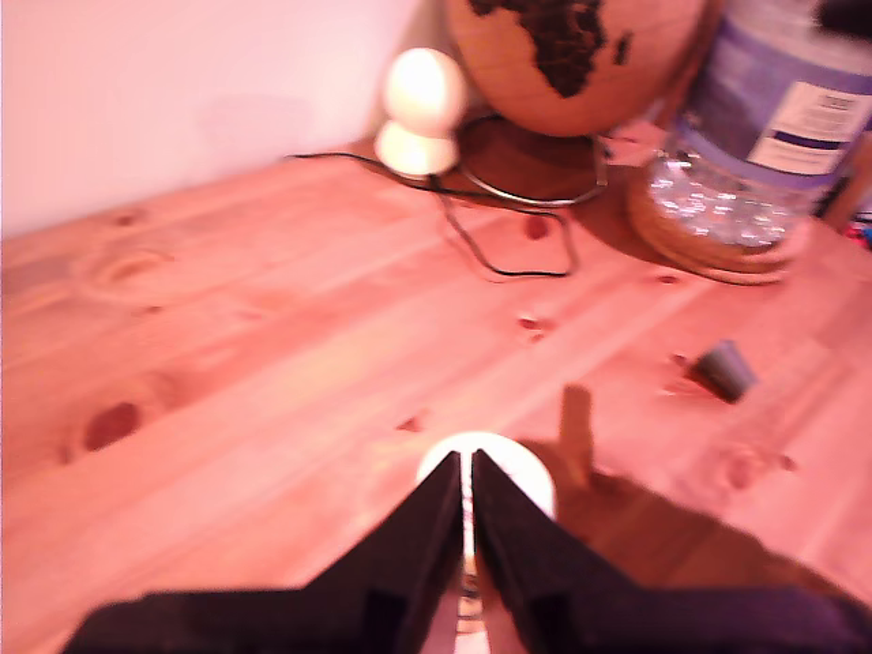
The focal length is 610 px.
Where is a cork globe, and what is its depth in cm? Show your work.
Location: (564, 67)
Edges: (468, 68), (676, 68)
Size in pixels = 676 - 468 = 208 px
Actual size ≈ 18.0 cm
Distance from the camera = focal length × actual size / size in pixels = 610 × 18.0 / 208 = 52.8 cm
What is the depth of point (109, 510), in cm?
35.1
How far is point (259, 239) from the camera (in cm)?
52.4
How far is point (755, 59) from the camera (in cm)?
47.3
